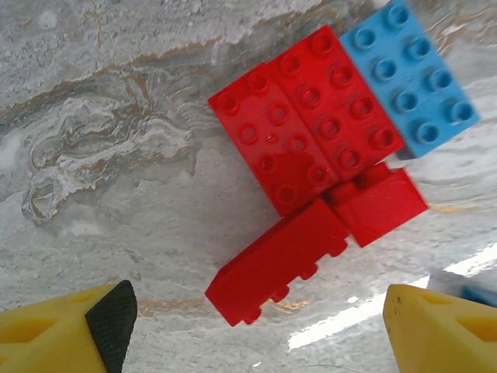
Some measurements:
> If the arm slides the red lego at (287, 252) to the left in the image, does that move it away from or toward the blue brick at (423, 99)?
away from
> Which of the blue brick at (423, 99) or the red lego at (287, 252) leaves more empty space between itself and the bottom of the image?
the blue brick
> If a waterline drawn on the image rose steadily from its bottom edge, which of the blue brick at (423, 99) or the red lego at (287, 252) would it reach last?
the blue brick
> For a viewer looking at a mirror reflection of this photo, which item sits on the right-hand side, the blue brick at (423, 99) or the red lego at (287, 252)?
the red lego
